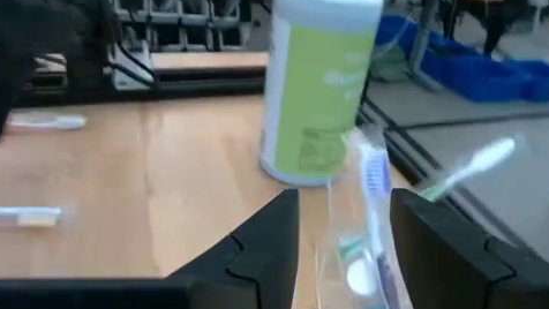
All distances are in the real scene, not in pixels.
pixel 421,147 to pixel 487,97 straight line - 106 centimetres
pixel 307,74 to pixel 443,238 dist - 29 centimetres
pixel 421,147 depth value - 213 centimetres
